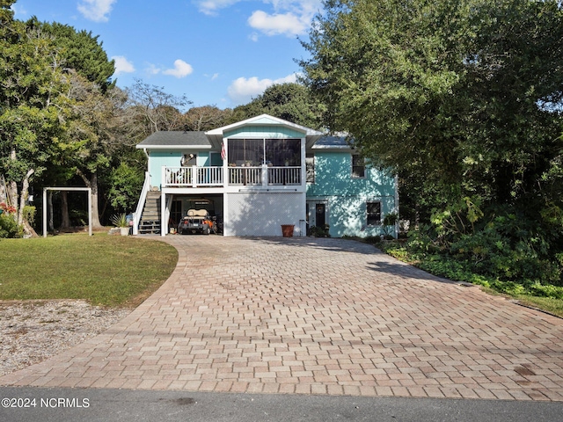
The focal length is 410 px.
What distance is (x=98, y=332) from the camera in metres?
5.12

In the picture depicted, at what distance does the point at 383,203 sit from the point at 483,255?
12060 mm

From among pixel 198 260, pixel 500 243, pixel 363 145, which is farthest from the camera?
pixel 363 145

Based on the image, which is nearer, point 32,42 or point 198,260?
point 198,260

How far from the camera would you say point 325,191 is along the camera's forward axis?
20859mm

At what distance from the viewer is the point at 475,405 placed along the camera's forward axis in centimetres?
330

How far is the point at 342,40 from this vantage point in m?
12.9

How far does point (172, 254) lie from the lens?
11430mm

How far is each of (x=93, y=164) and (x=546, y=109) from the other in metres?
21.4

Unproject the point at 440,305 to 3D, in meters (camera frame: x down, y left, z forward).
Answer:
(1.45, -2.44, 6.37)

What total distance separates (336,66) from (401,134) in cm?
407

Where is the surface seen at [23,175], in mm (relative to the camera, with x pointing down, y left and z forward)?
(-1322, 9580, 15391)

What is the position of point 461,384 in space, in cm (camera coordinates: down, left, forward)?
(154, -159, 367)

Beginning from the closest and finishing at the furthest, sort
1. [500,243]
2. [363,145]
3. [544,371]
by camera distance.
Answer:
[544,371] → [500,243] → [363,145]

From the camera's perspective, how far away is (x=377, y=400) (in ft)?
11.1

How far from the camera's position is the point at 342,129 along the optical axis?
13789 millimetres

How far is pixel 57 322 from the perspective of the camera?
217 inches

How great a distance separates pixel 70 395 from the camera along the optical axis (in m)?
3.48

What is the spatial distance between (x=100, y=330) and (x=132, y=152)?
2396cm

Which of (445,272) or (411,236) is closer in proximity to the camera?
(445,272)

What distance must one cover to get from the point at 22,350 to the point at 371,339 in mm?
3898

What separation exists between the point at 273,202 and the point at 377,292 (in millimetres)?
10988

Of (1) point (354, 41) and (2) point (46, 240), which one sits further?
(2) point (46, 240)
